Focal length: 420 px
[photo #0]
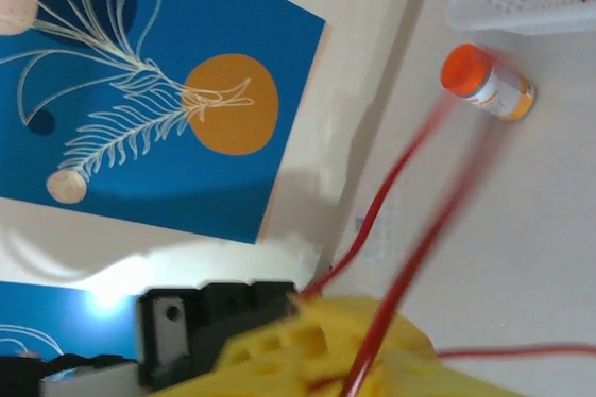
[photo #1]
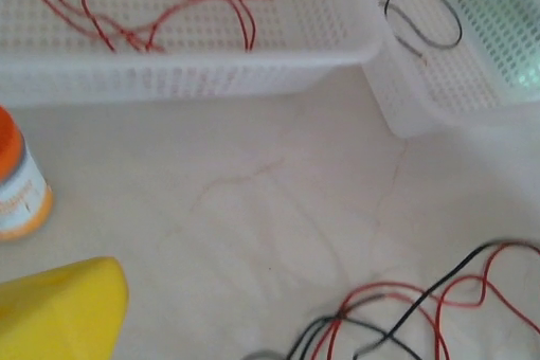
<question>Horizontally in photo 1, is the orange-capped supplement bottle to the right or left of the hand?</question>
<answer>left</answer>
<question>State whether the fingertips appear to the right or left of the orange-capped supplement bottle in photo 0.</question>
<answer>left</answer>
